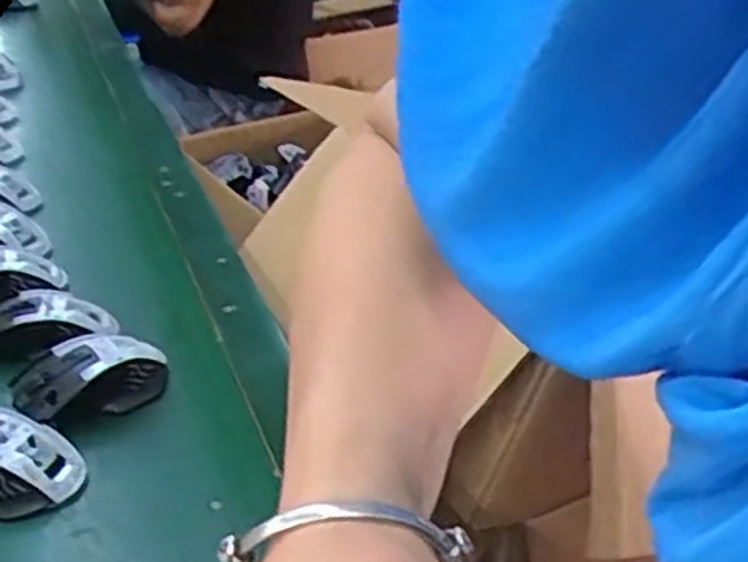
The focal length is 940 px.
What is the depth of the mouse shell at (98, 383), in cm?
70.2
